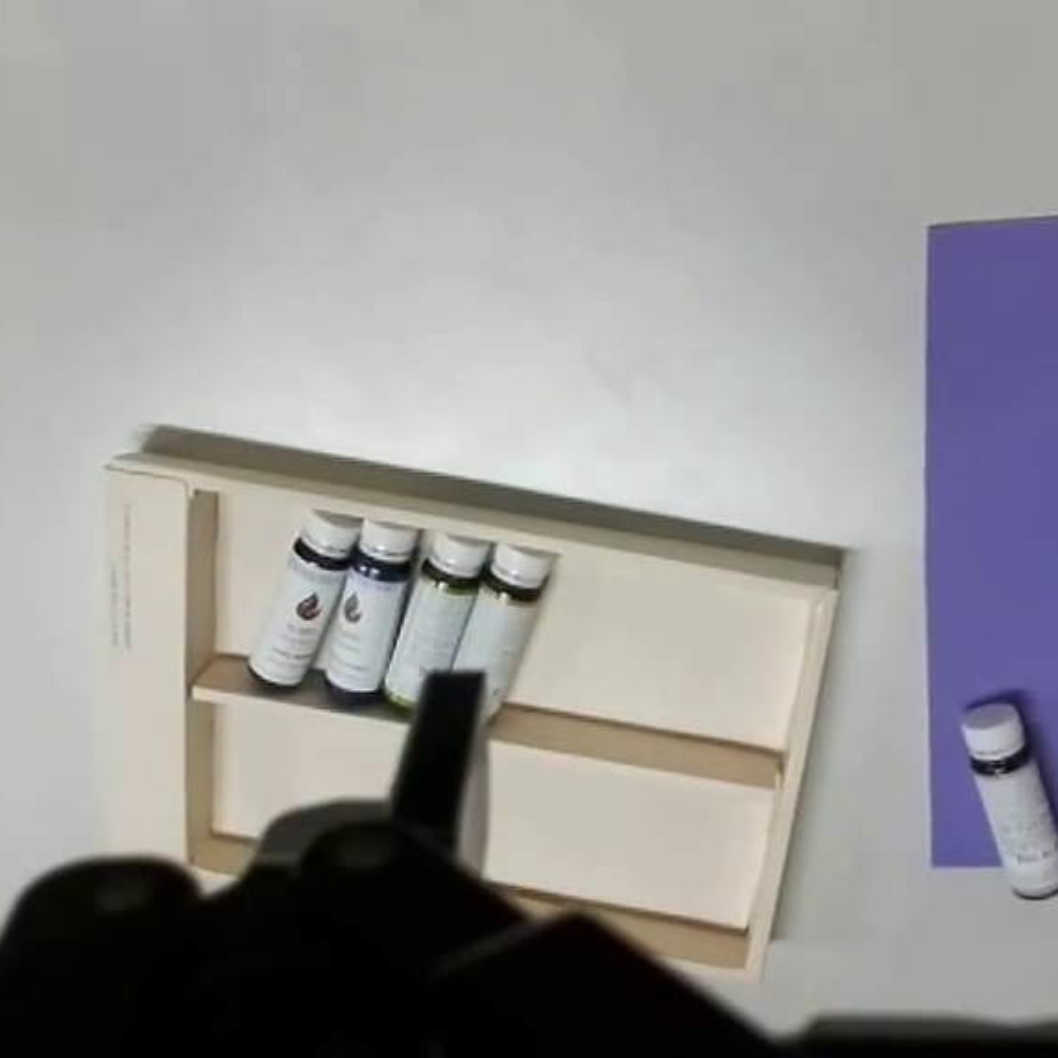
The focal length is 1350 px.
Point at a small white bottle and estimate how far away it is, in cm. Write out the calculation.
Pixel: (1018, 809)
Edges: (985, 704), (1045, 897)
Apparent size = √((1045 - 985)² + (897 - 704)²) = 202 px
Physical size ≈ 8.2 cm
Depth = focal length · physical size / apparent size = 1350 · 8.2 / 202 = 54.8 cm
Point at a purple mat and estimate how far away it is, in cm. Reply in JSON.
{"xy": [1003, 460], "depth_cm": 50.2}
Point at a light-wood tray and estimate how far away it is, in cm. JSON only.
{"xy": [632, 743], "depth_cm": 55.0}
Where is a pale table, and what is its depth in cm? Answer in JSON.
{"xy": [560, 237], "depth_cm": 49.8}
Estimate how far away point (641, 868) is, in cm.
57.8
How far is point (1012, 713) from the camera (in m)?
0.519
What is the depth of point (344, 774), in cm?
58.1
